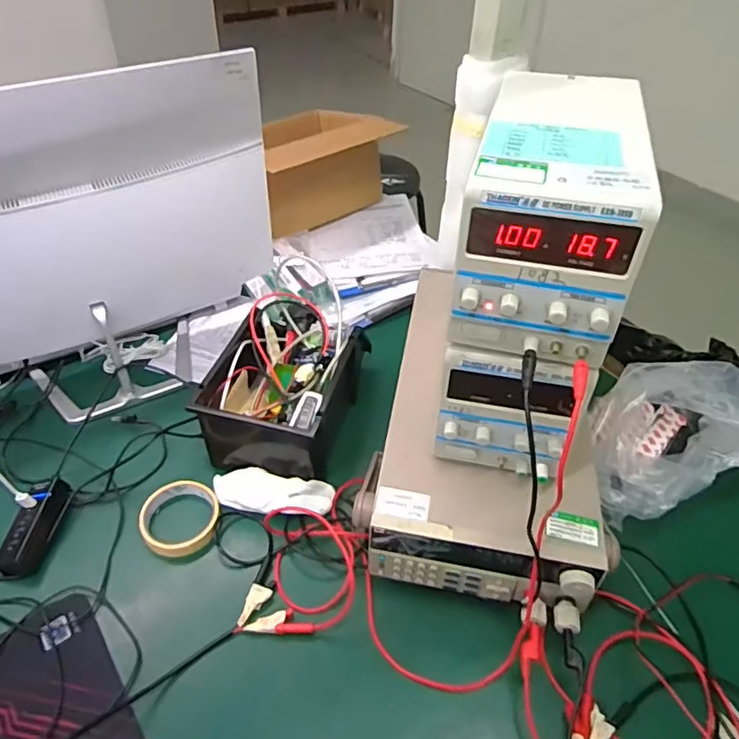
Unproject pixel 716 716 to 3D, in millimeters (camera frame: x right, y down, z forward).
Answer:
(306, 307, 537)

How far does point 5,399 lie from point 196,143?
45.2 centimetres

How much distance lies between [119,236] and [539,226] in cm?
64.3

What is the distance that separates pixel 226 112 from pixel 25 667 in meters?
0.666

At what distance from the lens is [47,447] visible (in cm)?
74.9

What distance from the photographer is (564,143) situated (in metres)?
0.447

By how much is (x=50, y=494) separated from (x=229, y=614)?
0.859 ft

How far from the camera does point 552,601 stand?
57.5cm

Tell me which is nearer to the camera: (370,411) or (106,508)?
(106,508)

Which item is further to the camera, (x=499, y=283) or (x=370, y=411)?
(x=370, y=411)

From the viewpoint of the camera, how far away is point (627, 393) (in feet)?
2.146

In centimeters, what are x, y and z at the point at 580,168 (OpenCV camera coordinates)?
(15.0, -14.4, 41.7)

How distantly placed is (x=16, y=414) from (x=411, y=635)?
0.606m

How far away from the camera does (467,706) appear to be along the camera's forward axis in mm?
537

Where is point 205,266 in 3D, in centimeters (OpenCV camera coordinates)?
(-25.3, -15.9, 86.9)

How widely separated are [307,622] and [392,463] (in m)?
0.180

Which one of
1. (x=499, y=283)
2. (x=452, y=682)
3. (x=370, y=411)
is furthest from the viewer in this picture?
(x=370, y=411)

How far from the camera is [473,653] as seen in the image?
569mm

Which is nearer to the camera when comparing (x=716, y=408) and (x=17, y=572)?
(x=17, y=572)

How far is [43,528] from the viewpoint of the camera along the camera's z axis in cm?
64.1

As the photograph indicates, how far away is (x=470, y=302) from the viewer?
0.446 metres

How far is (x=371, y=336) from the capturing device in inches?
36.52

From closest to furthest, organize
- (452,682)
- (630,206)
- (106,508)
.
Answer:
(630,206), (452,682), (106,508)
